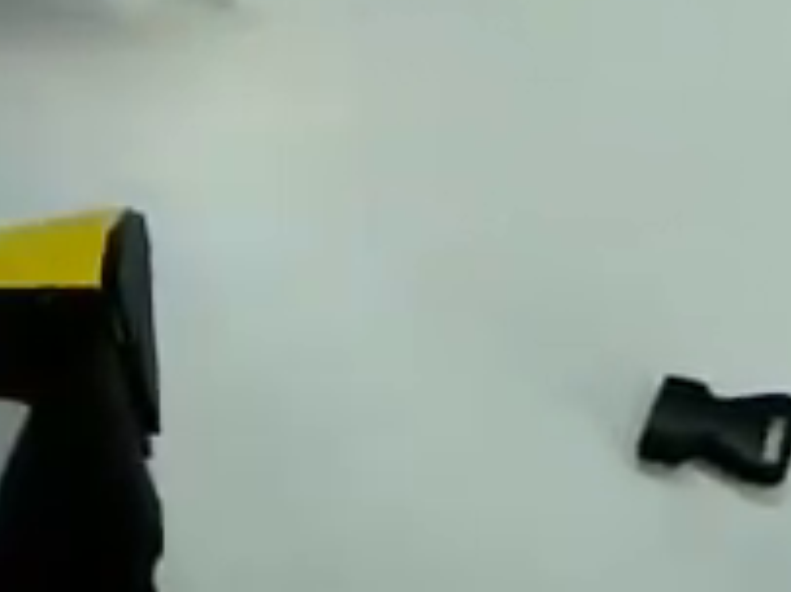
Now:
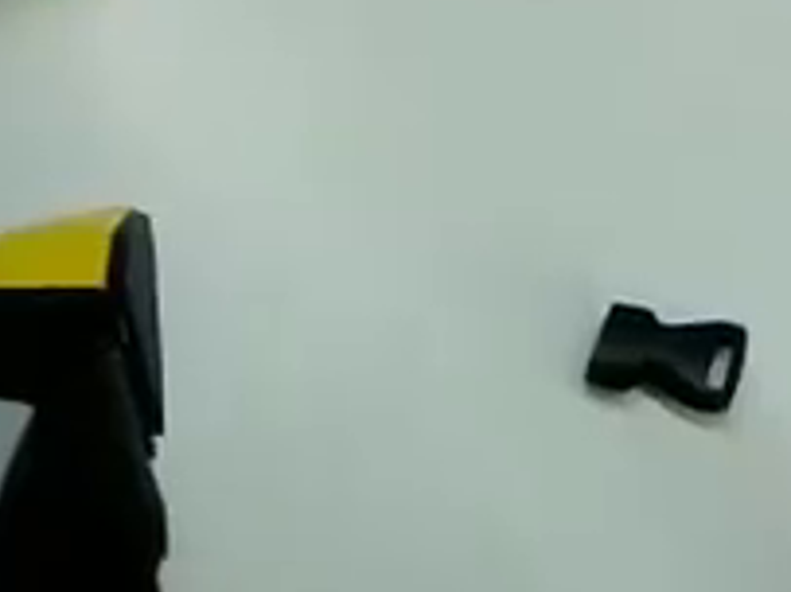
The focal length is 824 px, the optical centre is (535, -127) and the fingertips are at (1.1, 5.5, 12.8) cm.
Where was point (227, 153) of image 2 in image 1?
[255, 196]
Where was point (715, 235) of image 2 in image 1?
[750, 298]
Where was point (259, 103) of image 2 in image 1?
[290, 149]
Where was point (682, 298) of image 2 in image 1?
[731, 371]
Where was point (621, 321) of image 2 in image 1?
[673, 393]
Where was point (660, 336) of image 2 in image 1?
[713, 409]
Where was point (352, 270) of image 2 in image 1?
[390, 332]
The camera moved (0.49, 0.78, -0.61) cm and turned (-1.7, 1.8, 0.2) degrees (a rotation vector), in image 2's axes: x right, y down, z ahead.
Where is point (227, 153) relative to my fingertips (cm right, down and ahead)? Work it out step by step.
Match in image 1: (255, 196)
Lens distortion: too large to triangulate
Depth by eye ≈ 20.8 cm
Right of the camera ≈ -8.5 cm
Down from the camera ≈ 7.8 cm
From the fingertips = (right, down, depth) - fingertips = (-8.5, 7.8, 20.8) - (1.1, 5.5, 12.8) = (-9.6, 2.3, 8.0) cm
Would the fingertips close on that exact spot? no
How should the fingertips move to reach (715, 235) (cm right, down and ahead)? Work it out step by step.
Match in image 1: (750, 298)
Lens distortion: too large to triangulate
Depth by eye ≈ 18.5 cm
Right of the camera ≈ 4.4 cm
Down from the camera ≈ 8.9 cm
From the fingertips = (right, down, depth) - fingertips = (4.4, 8.9, 18.5) - (1.1, 5.5, 12.8) = (3.3, 3.4, 5.7) cm
Would the fingertips close on that exact spot? no
